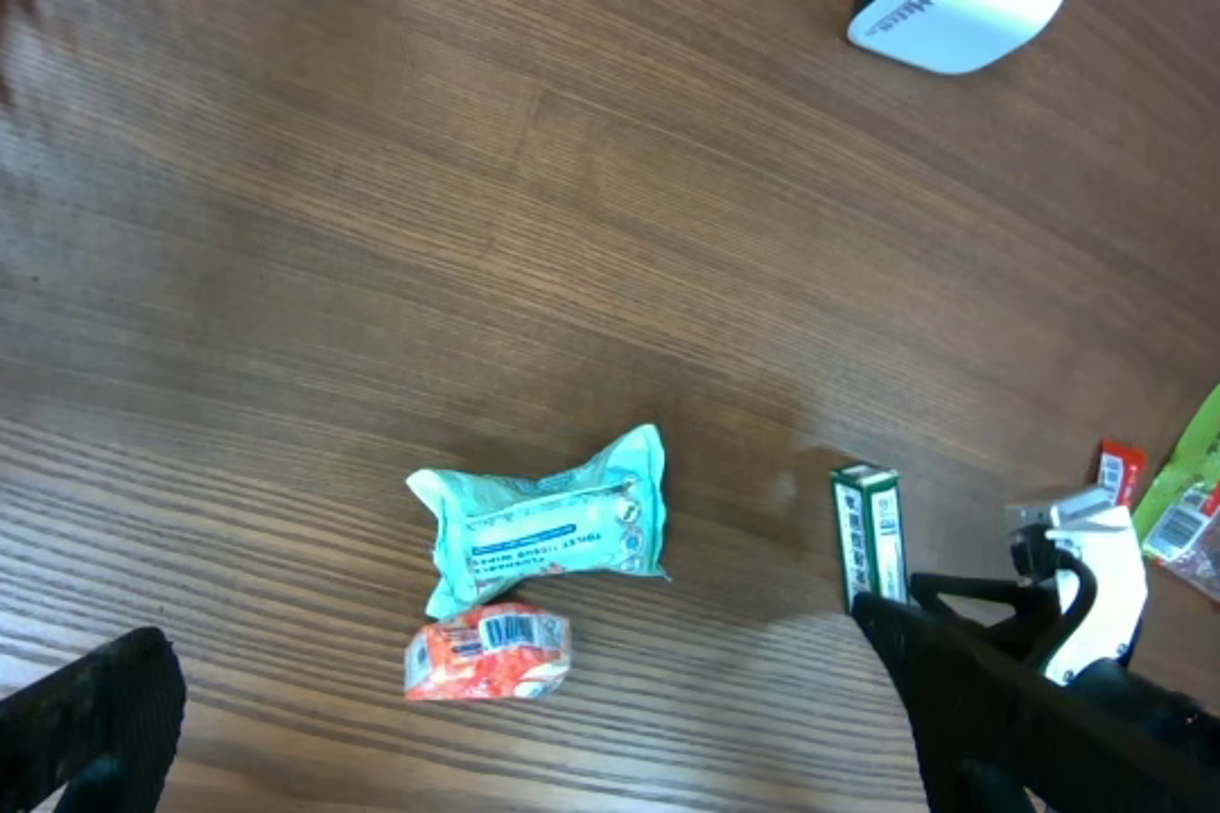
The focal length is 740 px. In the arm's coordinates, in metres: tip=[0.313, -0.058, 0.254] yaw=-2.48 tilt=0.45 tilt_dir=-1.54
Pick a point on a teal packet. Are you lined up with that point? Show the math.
Teal packet: at (574, 520)
Where the gripper would land: (394, 425)
Offset right in the image ≈ 0.077 m
Offset up in the image ≈ -0.041 m
Image right, in the arm's axes = (cos(yaw), sin(yaw)) = (cos(-2.48), sin(-2.48)) = (-0.789, -0.614)
Image up, in the arm's axes = (-sin(yaw), cos(yaw)) = (0.614, -0.789)
Move = offset right × image right + offset up × image up = 0.077 × (-0.789, -0.614) + (-0.041) × (0.614, -0.789) = (-0.086, -0.015) m
Target = tip + move = (0.313, -0.058) + (-0.086, -0.015) = (0.227, -0.073) m
Length of the move = √((-0.086)² + (-0.015)²) = 0.087 m
Lined up (within 0.02 m)? 0.087 ≥ 0.02, so no
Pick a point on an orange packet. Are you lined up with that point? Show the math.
Orange packet: at (484, 656)
Where the gripper would land: (394, 425)
Offset right in the image ≈ 0.035 m
Offset up in the image ≈ -0.100 m
Image right, in the arm's axes = (cos(yaw), sin(yaw)) = (cos(-2.48), sin(-2.48)) = (-0.789, -0.614)
Image up, in the arm's axes = (-sin(yaw), cos(yaw)) = (0.614, -0.789)
Move = offset right × image right + offset up × image up = 0.035 × (-0.789, -0.614) + (-0.100) × (0.614, -0.789) = (-0.089, 0.057) m
Target = tip + move = (0.313, -0.058) + (-0.089, 0.057) = (0.224, -0.001) m
Length of the move = √((-0.089)² + 0.057²) = 0.106 m
Lined up (within 0.02 m)? 0.106 ≥ 0.02, so no
